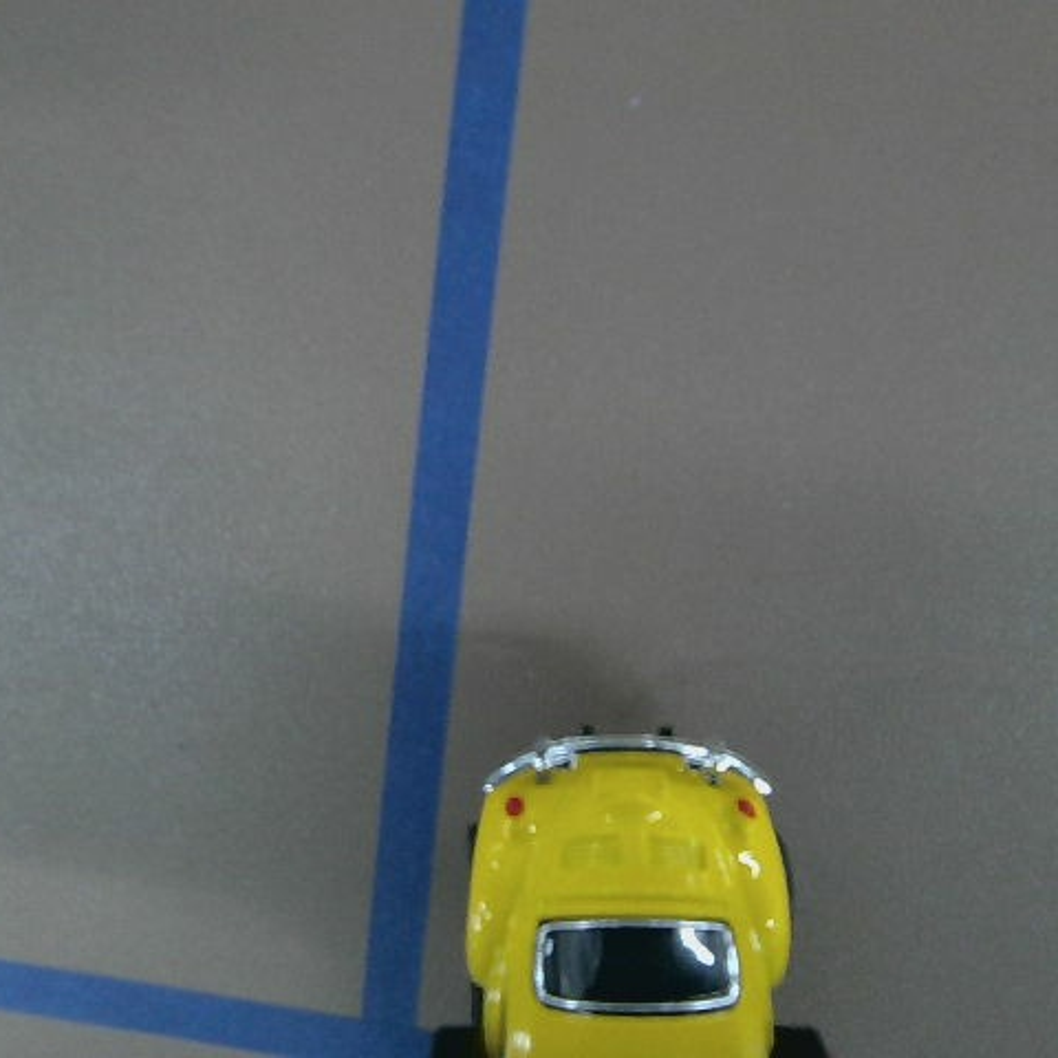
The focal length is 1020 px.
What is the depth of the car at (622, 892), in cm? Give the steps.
Real size ≈ 4.4 cm
Endpoints: (468, 892), (790, 892)
Size in pixels = 790 − 468 = 322 px
Distance from the camera = focal length × real size ÷ size in pixels = 1020 × 4.4 ÷ 322 = 13.9 cm
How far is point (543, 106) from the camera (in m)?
0.16
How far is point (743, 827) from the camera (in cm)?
14.1
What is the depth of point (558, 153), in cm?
16.3
